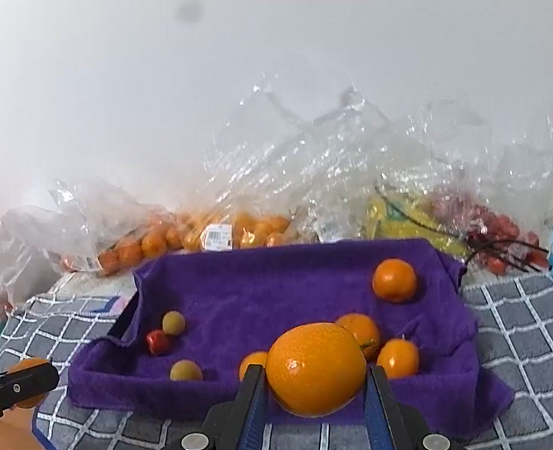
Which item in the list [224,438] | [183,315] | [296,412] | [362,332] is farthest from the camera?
[183,315]

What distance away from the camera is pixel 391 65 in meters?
0.449

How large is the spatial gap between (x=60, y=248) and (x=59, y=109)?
0.320 m

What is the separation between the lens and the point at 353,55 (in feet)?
1.490

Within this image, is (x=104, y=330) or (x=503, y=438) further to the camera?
(x=104, y=330)

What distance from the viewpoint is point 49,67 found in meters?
0.528

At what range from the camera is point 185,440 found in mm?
72

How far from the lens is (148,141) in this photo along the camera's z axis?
1.830 ft

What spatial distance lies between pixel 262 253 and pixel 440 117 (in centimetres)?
24.8

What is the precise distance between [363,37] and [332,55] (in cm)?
5.1

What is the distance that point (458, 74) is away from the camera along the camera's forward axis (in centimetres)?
43.3

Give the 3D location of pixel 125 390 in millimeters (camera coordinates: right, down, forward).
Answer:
(-130, 131, 252)

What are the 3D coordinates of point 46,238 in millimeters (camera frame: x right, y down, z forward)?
(-307, 4, 402)

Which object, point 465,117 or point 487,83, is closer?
point 465,117

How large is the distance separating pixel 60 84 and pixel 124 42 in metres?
0.158

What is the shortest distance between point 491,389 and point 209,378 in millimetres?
233

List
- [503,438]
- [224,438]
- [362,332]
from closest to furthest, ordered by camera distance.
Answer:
1. [224,438]
2. [503,438]
3. [362,332]

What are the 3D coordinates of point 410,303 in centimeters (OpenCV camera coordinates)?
(13.1, 7.5, 32.2)

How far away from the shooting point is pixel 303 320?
1.091ft

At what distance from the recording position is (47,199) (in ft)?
2.107

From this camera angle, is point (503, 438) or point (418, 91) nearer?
point (503, 438)

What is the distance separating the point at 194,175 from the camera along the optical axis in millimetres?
569

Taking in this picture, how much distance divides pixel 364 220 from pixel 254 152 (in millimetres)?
173
